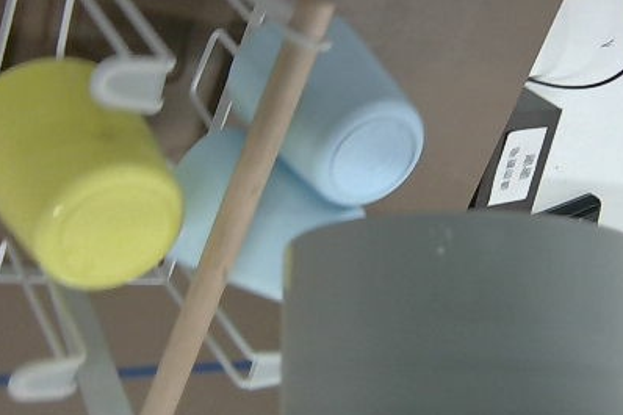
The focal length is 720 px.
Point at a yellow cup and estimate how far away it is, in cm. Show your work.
Location: (72, 173)
Opposite edges: (7, 225), (142, 118)
Apparent span = √((142 - 7)² + (225 - 118)²) = 172 px
Real span ≈ 6.4 cm
Distance from the camera = focal length · real span / apparent span = 720 · 6.4 / 172 = 26.8 cm
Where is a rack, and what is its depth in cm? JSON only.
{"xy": [129, 82], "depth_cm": 24.8}
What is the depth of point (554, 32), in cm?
72.7
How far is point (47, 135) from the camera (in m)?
0.274
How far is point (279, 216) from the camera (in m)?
0.331
